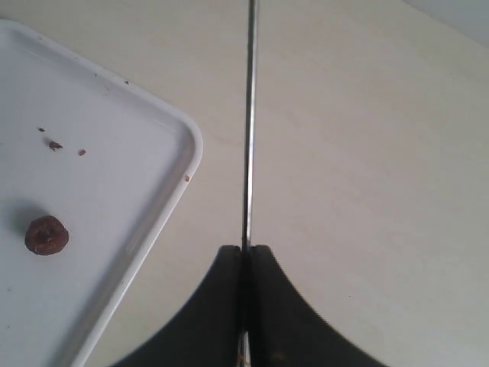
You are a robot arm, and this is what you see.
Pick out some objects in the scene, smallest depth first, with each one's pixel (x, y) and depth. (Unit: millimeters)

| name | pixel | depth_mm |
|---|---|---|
| dark red dried fruit | [45, 235] | 231 |
| small brown crumb | [53, 145] | 261 |
| white plastic tray | [82, 144] | 265 |

